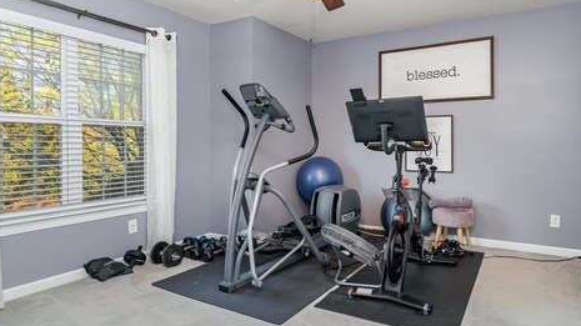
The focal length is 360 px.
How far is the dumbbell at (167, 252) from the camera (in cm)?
349.7
